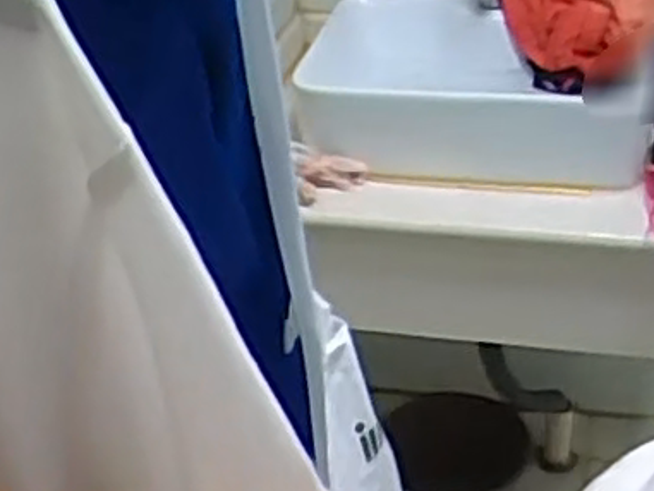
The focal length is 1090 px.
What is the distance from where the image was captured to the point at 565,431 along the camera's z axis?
2124mm

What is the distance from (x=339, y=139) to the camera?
1546 mm

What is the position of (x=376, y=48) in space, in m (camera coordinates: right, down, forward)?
(0.077, -0.301, 1.691)

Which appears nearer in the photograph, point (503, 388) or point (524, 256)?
point (524, 256)

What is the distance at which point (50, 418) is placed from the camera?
0.309 meters

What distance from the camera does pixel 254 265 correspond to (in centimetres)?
46.5

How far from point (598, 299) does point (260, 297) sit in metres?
1.085

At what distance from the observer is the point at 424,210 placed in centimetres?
147.7

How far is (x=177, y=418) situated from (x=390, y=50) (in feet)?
4.665

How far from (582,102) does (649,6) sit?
0.571 feet

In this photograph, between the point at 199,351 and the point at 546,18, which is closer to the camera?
the point at 199,351

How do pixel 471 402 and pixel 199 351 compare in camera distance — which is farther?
pixel 471 402

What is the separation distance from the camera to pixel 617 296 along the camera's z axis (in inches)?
57.97

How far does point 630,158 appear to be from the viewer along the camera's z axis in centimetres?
176.3

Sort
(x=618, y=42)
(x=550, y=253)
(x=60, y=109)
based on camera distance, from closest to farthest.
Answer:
(x=60, y=109) < (x=550, y=253) < (x=618, y=42)

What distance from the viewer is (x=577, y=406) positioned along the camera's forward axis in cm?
210.2

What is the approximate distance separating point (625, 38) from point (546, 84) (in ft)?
0.439

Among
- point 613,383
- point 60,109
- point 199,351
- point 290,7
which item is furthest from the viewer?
point 613,383

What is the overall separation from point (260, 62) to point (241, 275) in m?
0.089

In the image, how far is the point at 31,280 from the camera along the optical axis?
28.7 centimetres

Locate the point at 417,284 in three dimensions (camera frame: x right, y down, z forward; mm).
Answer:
(123, 52, 1478)

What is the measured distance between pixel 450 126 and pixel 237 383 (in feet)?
4.303

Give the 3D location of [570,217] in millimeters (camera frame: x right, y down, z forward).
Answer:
(319, -37, 1429)
